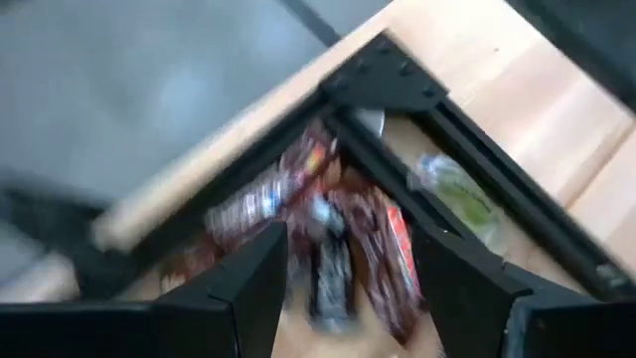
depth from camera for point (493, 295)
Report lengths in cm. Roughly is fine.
about 6 cm
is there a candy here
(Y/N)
Y
